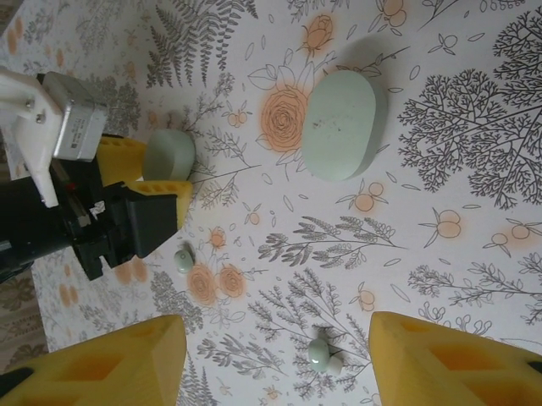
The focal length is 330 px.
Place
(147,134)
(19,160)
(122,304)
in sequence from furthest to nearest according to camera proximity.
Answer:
(19,160)
(122,304)
(147,134)

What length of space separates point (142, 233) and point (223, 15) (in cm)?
17.1

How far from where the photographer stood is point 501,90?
151 mm

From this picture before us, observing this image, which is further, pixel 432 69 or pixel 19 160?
pixel 19 160

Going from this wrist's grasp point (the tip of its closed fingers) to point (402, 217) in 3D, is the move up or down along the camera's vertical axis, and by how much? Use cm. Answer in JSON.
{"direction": "up", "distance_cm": 2.7}

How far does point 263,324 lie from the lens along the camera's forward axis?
10.47 inches

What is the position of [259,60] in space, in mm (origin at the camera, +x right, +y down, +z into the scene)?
(-10, -100, 230)

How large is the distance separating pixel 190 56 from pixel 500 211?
24.6 cm

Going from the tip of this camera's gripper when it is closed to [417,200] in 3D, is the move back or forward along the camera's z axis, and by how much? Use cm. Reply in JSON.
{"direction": "forward", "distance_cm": 8.7}

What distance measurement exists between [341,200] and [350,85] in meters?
0.071

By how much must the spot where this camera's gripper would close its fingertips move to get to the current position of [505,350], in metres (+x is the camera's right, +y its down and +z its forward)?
(0.046, -0.005, -0.026)

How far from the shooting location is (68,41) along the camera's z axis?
39.7 cm

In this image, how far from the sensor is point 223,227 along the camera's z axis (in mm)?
277

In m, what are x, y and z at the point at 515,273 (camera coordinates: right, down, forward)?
(0.117, 0.034, 0.158)

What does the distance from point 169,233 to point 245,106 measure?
4.47 inches

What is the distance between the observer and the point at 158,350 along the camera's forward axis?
0.242 ft

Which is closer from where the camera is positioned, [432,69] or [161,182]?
[432,69]

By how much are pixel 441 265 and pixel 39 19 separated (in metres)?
0.554

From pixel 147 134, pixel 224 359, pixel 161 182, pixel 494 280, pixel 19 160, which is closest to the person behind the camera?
pixel 494 280

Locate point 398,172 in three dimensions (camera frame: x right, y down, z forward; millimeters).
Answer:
(70, -17, 184)

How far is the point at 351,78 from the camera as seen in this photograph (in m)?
0.167

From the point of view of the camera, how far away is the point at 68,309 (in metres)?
0.533

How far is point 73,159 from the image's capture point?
0.201m

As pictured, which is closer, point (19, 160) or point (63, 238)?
point (63, 238)

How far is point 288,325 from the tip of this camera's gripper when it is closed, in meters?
0.167

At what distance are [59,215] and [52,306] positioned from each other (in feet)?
1.556

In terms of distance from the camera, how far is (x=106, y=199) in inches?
8.70
